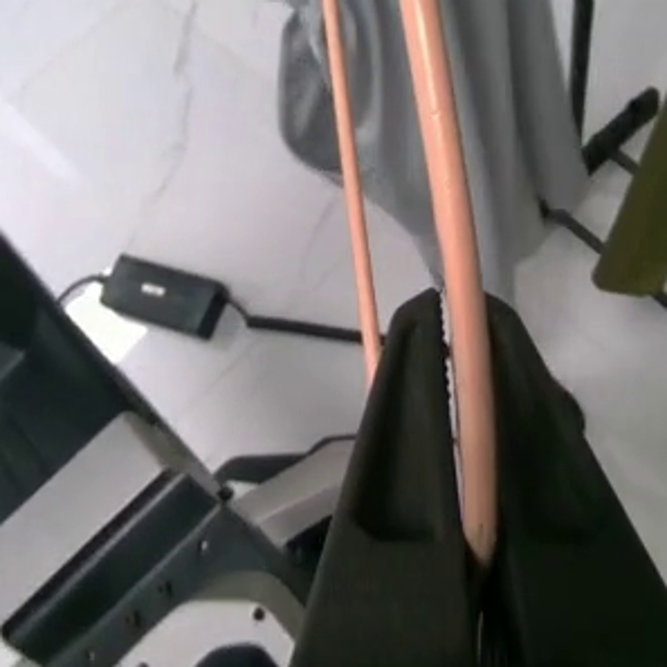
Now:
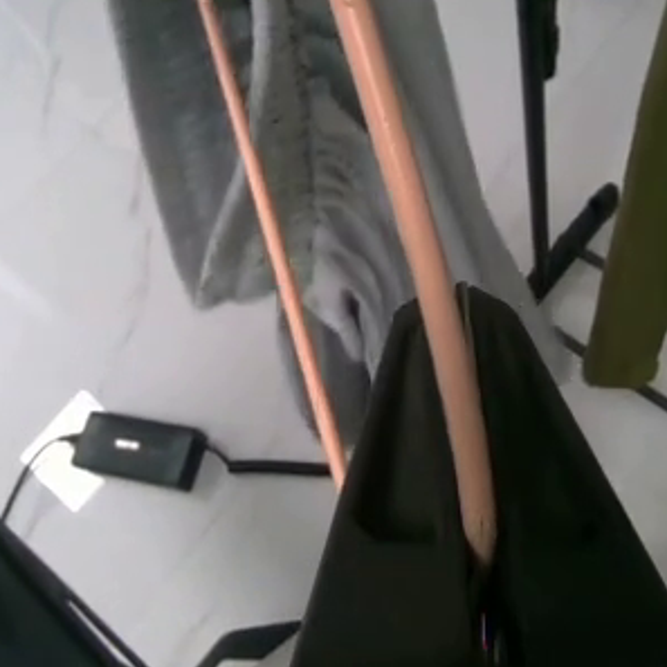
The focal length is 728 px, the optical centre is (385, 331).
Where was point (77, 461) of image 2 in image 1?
[105, 300]
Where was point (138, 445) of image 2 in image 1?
[163, 291]
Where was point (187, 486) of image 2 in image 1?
[206, 334]
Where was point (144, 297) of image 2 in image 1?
[181, 154]
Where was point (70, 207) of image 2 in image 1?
[116, 59]
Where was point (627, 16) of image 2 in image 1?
out of view
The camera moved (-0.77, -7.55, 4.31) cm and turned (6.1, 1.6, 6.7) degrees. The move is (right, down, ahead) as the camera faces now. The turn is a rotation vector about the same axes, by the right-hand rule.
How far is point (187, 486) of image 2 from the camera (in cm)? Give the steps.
Match in image 1: (206, 334)
Lens distortion: small
Corrected for the turn = (206, 334) rotated by (-6.1, -1.6, -6.7) degrees = (189, 434)
Shift in y = 434 − 486 = -52 px
Pixels from centre = 434 − 331 = 103 px
Depth = (focal length × move down − pixels from centre × move ahead) / shift = (728 × (-7.55) − 103 × 4.31) / (-52) = (-5496.4 − 443.93) / (-52) = -5940.33 / (-52) = 114.2 cm
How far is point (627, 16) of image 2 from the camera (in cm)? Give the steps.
Match in image 1: out of view, so can't triangulate
Depth ≈ 138.6 cm
